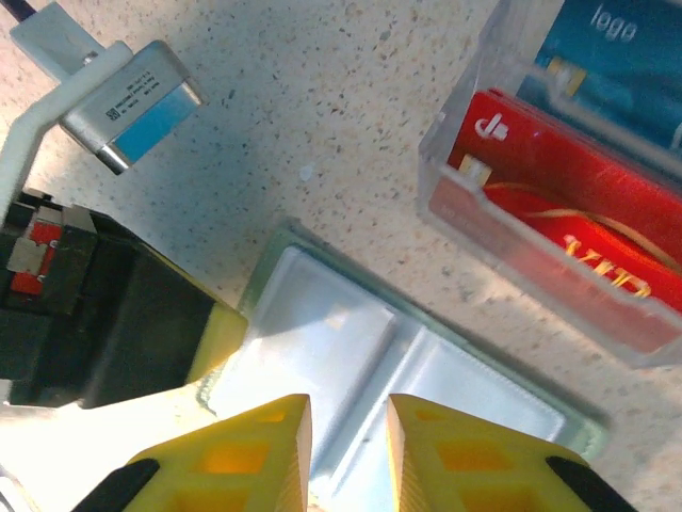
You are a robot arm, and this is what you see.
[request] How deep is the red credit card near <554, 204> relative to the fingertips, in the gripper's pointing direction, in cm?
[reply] About 5.8 cm.
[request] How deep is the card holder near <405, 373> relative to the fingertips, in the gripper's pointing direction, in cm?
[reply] About 6.7 cm.
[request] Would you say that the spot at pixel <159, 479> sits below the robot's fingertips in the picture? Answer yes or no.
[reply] Yes.
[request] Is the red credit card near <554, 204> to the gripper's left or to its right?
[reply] Right.
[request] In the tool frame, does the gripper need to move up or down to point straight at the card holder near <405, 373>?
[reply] Down.
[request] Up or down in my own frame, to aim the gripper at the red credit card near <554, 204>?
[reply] Up.
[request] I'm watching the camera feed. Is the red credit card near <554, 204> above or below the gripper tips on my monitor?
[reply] Above.
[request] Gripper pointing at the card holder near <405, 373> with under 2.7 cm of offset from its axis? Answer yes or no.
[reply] No.
